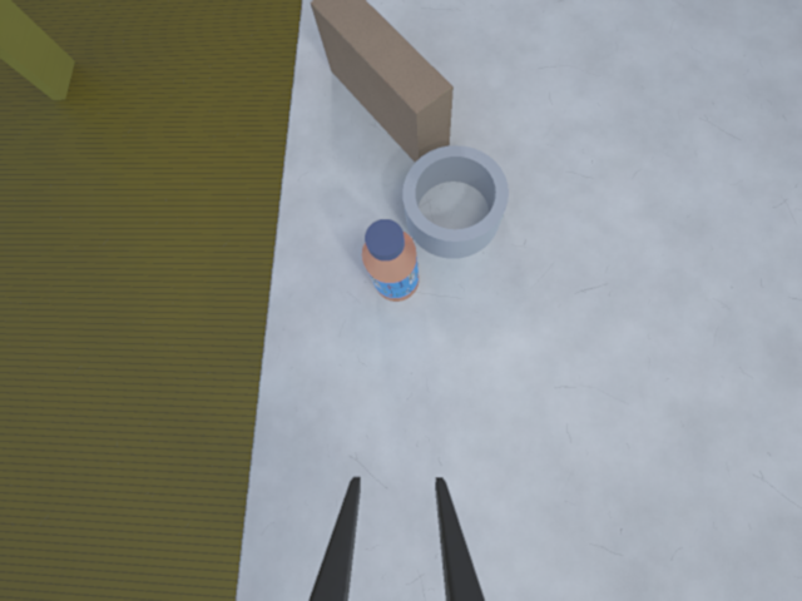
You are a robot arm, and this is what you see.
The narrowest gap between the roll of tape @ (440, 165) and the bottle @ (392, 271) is 2.0 cm.
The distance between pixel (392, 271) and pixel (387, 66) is 19.7 cm.
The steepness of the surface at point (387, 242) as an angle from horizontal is 0 deg.
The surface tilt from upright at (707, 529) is 90 deg.
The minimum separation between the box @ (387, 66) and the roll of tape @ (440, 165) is 1.6 cm.
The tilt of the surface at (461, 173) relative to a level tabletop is 90 deg.
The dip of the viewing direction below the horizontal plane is 76 deg.
